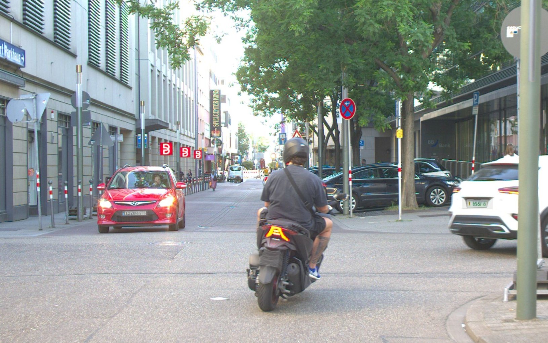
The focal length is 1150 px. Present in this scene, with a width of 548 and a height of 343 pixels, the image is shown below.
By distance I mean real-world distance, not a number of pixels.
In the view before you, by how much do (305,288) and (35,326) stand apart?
255 centimetres

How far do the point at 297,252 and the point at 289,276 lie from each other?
264 millimetres

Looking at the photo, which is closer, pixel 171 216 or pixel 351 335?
pixel 351 335

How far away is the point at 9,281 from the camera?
14521 mm

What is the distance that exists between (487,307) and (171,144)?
6349 cm

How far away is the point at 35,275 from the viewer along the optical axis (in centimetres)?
1525

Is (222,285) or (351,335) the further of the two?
(222,285)

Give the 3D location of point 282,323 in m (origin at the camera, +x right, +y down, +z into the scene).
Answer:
(0.08, 1.39, 10.57)

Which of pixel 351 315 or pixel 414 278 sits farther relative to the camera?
pixel 414 278

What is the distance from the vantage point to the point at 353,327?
34.5ft

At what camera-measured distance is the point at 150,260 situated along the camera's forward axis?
56.1 feet

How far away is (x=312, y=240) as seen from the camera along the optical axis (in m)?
11.0

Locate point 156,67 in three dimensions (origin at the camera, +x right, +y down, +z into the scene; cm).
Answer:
(-708, -621, 6938)

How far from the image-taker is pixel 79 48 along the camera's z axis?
41.9 meters

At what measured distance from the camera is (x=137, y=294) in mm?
12752

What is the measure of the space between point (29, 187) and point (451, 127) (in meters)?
32.9

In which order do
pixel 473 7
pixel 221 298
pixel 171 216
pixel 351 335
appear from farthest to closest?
pixel 473 7
pixel 171 216
pixel 221 298
pixel 351 335

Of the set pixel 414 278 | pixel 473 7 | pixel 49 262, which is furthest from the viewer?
pixel 473 7

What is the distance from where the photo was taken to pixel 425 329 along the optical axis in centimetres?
1048

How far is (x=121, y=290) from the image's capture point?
1310 cm

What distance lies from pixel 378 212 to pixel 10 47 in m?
11.1

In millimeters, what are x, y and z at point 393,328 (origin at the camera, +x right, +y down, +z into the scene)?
(1089, 1413, 10466)

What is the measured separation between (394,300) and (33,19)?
79.2 feet
